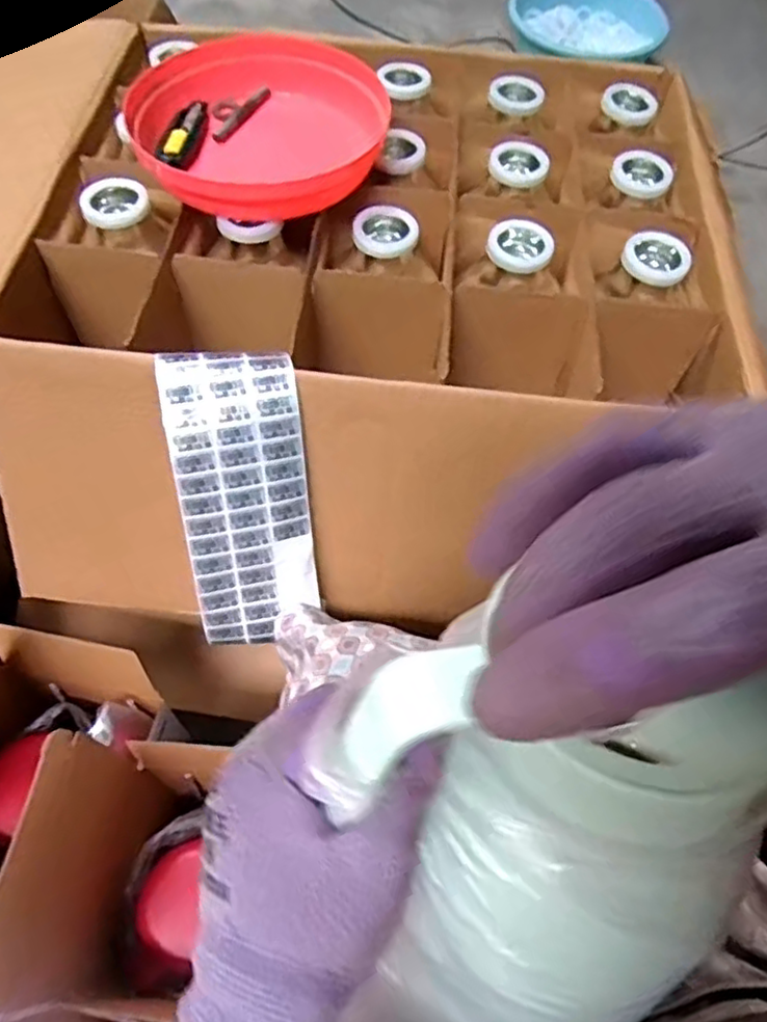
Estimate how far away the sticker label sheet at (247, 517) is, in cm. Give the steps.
Endpoints: (221, 354), (266, 641)
Actual span ≈ 22.8 cm
Apparent span = sqrt((266 - 221)^2 + (641 - 354)^2) = 291 px
Focal length ≈ 690 px
Depth = focal length * actual span / apparent span = 690 * 22.8 / 291 = 54.1 cm
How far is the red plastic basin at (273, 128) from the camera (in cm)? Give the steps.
Endpoints: (122, 116), (391, 116)
Actual span ≈ 25.5 cm
Apparent span = 391 - 122 = 269 px
Depth = focal length * actual span / apparent span = 690 * 25.5 / 269 = 65.4 cm
